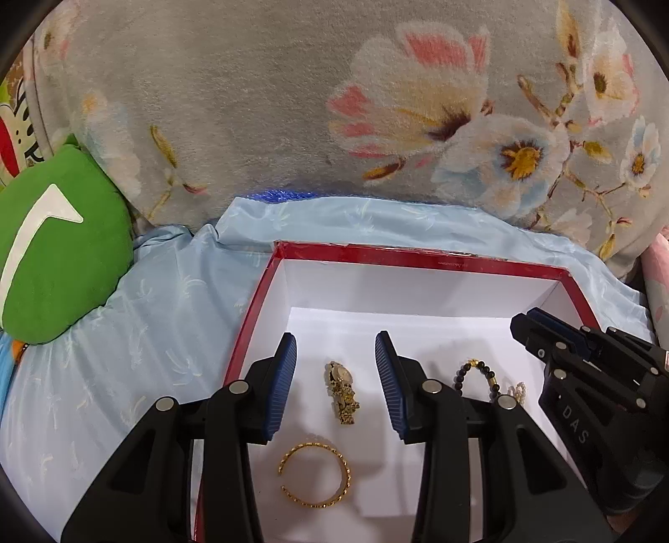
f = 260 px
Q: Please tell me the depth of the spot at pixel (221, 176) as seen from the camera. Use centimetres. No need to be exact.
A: Roughly 30 cm.
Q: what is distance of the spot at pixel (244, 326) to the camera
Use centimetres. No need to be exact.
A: Its depth is about 16 cm.
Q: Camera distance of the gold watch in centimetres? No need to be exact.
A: Roughly 20 cm from the viewpoint.
